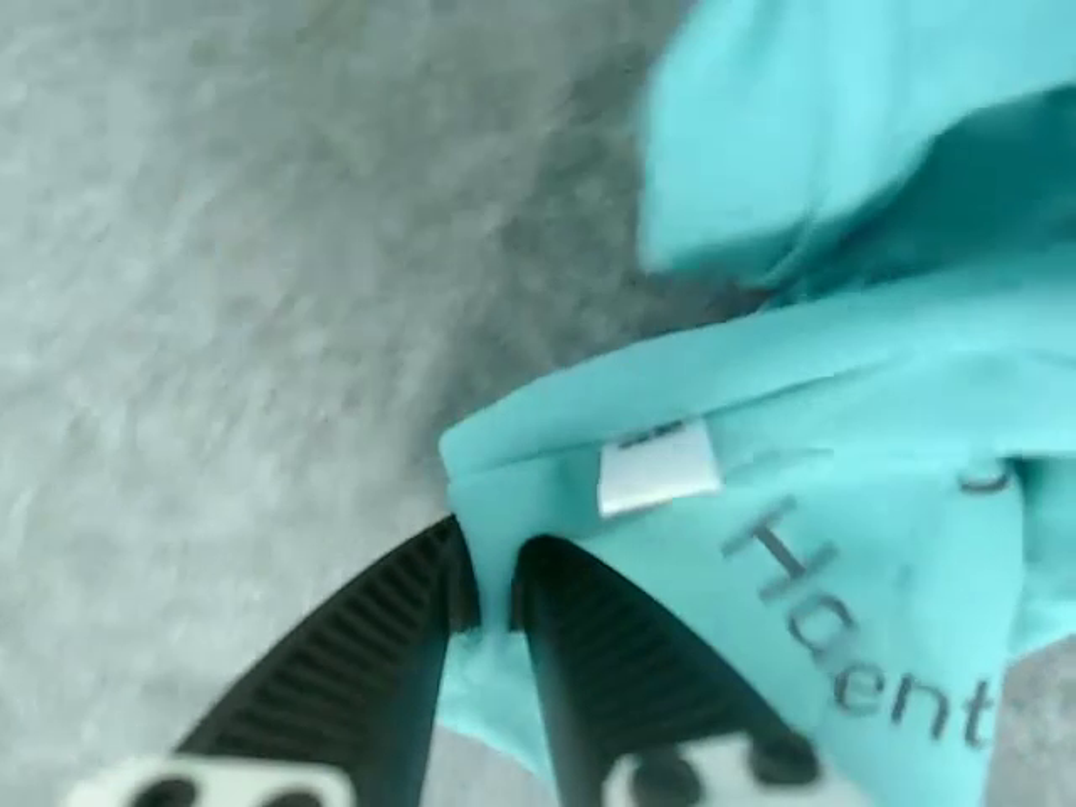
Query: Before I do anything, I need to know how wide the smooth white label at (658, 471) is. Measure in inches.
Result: 0.4 in
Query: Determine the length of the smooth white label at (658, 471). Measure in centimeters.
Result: 2.0 cm
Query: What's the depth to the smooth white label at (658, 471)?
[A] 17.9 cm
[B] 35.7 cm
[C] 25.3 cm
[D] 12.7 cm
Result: D
